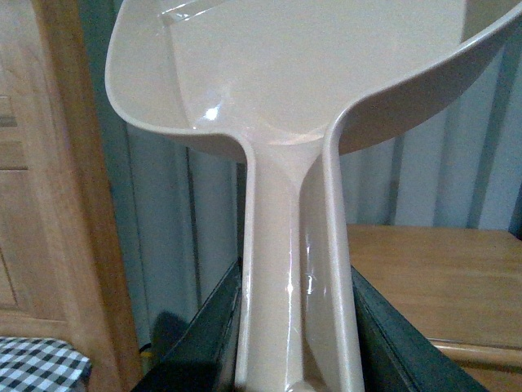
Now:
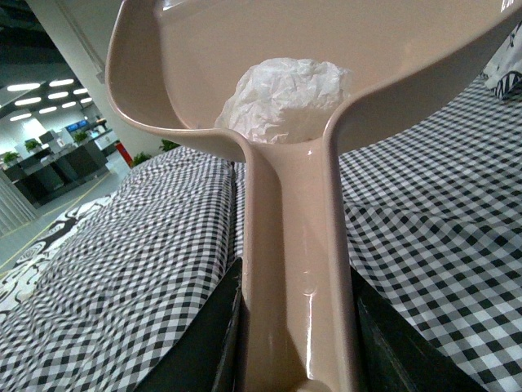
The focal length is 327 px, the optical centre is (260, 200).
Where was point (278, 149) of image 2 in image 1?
moved
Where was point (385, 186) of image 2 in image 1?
hidden
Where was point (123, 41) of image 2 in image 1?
moved
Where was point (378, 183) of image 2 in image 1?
hidden
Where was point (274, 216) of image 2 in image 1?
moved
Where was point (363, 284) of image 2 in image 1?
on the gripper
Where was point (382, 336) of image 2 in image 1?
on the gripper
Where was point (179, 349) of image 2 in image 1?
on the gripper
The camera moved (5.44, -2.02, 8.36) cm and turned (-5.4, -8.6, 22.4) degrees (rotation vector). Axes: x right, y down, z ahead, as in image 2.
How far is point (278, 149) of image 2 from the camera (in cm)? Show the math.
Same point in image 1: it moved, so can't triangulate
Depth by eye ≈ 11.4 cm
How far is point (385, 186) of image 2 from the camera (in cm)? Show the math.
Same point in image 1: hidden, so can't triangulate
Depth by eye ≈ 59.3 cm
